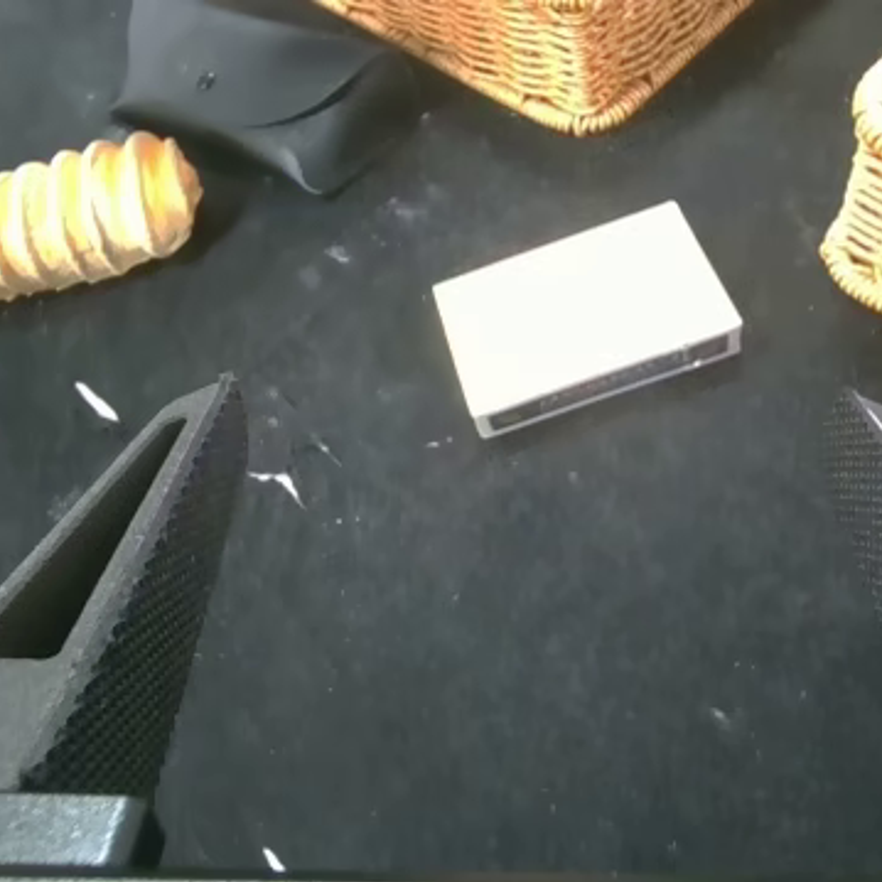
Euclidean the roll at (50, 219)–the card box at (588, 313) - 245 millimeters
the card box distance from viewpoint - 281 millimeters
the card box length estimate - 97 millimeters
